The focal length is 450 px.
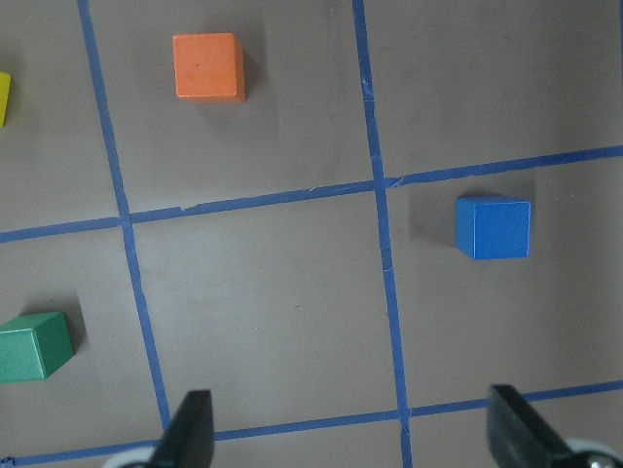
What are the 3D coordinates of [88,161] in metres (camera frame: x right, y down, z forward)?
(-0.212, -0.068, 0.426)

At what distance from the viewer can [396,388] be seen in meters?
0.466

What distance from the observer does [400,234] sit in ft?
1.437

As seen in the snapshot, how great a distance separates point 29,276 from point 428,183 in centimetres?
40.0

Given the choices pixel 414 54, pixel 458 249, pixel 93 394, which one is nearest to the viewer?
pixel 414 54

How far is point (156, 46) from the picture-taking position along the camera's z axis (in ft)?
1.339

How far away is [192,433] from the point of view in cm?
12.2

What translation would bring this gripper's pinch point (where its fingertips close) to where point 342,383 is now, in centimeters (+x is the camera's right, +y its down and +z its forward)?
(1.8, 9.6, 30.5)

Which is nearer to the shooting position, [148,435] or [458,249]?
[458,249]

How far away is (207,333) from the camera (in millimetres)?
456

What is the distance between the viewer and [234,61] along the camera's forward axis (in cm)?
36.5

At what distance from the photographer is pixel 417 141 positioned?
423 millimetres

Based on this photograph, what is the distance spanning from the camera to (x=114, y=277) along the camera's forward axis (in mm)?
446

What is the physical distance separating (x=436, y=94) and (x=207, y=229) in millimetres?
249

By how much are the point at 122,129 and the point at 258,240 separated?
0.163 metres

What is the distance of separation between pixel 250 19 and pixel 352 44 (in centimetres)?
9.4

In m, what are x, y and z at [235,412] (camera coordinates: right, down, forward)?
(-0.082, 0.186, 0.471)

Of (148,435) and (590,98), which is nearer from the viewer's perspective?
(590,98)

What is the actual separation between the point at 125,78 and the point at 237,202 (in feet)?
0.494

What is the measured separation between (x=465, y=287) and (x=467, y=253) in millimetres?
59

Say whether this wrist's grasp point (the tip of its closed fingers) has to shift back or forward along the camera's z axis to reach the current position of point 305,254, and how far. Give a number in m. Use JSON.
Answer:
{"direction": "forward", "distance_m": 0.282}

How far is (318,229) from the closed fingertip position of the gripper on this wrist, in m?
0.284

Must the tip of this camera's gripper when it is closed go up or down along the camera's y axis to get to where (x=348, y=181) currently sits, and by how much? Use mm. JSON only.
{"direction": "up", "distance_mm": 107}

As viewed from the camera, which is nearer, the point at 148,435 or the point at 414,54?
the point at 414,54

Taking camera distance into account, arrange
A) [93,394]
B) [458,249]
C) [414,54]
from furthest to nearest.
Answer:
[93,394] > [458,249] > [414,54]

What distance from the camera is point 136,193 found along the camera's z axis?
16.99 inches

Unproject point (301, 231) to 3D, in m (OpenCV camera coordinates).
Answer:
(-0.012, -0.002, 0.438)
